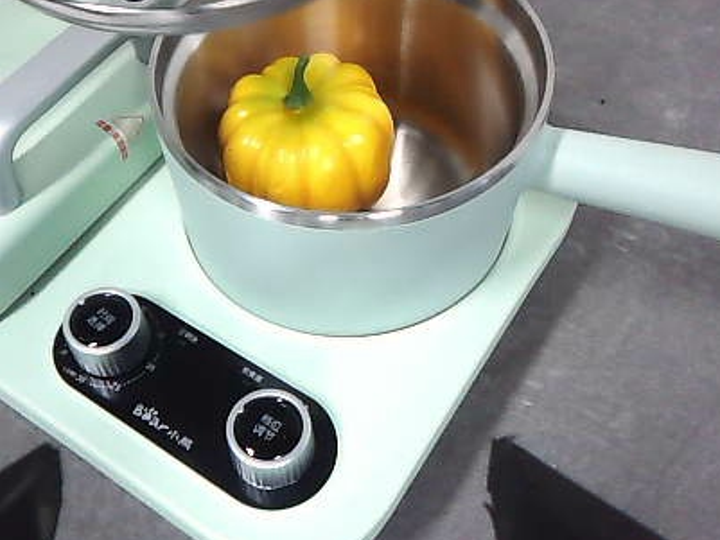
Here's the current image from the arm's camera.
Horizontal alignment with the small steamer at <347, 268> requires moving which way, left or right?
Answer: right
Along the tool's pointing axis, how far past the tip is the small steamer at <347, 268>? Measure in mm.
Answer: roughly 180 mm
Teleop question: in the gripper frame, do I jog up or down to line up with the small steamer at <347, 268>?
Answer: down
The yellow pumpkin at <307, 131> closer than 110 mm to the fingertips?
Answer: no
